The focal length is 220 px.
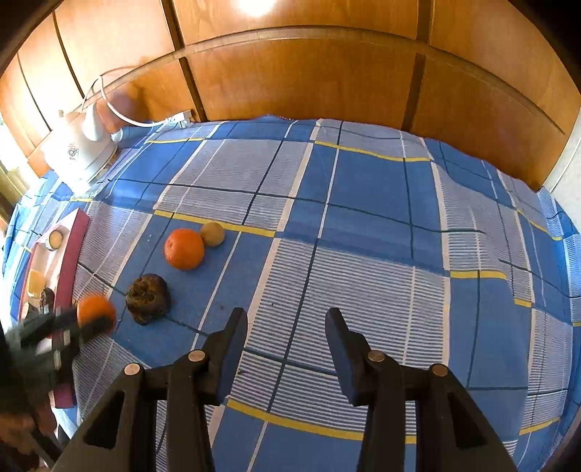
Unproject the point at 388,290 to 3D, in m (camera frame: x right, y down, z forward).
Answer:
(0.088, 0.031, 0.175)

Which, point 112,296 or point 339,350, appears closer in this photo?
point 339,350

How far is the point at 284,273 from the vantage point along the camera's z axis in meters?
0.192

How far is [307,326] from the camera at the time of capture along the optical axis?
0.168m

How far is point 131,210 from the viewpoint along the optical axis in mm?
252

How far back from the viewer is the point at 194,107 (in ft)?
1.132

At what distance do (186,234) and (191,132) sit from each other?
265mm

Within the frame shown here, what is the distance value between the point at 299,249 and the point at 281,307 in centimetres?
5.5

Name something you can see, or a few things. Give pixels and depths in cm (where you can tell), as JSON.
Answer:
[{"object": "pink-rimmed tray", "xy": [69, 261]}, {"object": "dark wrinkled fruit", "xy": [148, 298], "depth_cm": 16.8}, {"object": "small yellowish fruit", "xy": [212, 234], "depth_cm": 20.2}]

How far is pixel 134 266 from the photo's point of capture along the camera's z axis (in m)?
0.210

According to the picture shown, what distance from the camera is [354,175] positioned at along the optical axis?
0.792 ft

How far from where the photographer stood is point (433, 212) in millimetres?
204

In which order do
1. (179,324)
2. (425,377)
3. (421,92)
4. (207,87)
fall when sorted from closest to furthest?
(425,377) < (179,324) < (421,92) < (207,87)

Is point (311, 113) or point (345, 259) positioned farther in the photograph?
point (311, 113)

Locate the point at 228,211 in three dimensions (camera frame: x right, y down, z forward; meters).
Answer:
(-0.062, -0.046, 0.232)

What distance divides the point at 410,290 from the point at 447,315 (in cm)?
4.6

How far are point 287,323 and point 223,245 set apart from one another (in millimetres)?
97

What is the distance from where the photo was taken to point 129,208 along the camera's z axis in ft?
0.832
